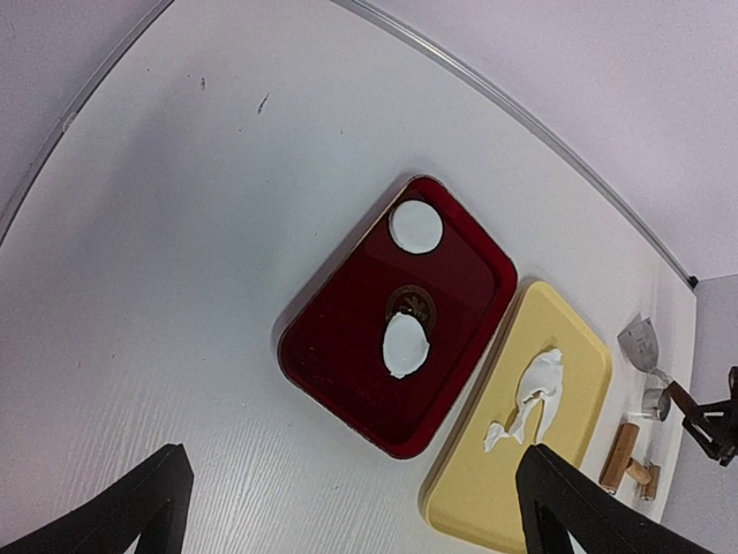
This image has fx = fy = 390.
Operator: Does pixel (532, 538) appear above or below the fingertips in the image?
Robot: Pixel (532, 538) appears below the fingertips in the image.
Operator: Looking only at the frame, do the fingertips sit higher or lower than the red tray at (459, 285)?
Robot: The fingertips are lower in the frame.
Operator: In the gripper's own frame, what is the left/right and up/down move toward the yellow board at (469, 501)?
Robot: Needs 11.8 centimetres right and 29.0 centimetres down to point at the yellow board at (469, 501).
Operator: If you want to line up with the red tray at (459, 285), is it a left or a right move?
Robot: Hmm, right.
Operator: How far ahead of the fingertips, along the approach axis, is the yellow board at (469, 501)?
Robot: Around 15.6 centimetres to go.
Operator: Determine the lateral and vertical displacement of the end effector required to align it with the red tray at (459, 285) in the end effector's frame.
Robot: The sideways and vertical offset from the gripper's axis to the red tray at (459, 285) is 10.2 centimetres right and 9.7 centimetres down.
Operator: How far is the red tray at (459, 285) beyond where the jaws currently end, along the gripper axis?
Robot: Approx. 28.8 centimetres.
